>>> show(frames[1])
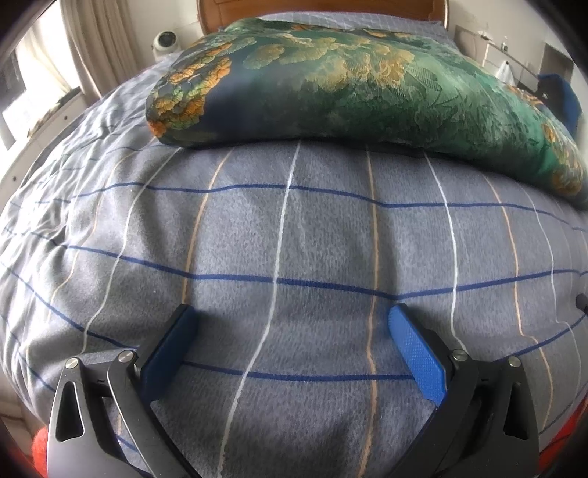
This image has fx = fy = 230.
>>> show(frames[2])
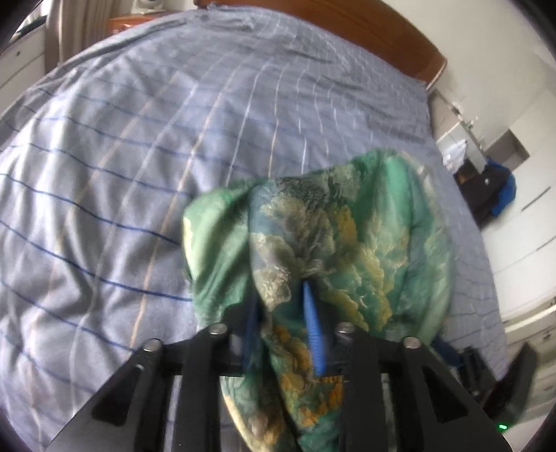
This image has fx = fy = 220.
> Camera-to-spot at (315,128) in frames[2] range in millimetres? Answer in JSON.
{"estimate_mm": 379}
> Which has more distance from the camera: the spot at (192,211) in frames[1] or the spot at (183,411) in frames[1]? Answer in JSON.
{"estimate": "spot at (192,211) in frames[1]"}
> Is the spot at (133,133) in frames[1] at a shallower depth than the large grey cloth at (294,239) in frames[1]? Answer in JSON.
{"estimate": false}
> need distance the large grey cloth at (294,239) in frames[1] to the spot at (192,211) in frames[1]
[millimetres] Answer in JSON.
{"estimate_mm": 59}
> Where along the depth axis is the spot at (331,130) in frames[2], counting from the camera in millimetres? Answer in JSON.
{"estimate_mm": 405}
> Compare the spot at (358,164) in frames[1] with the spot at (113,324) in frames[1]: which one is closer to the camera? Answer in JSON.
{"estimate": "spot at (113,324) in frames[1]"}
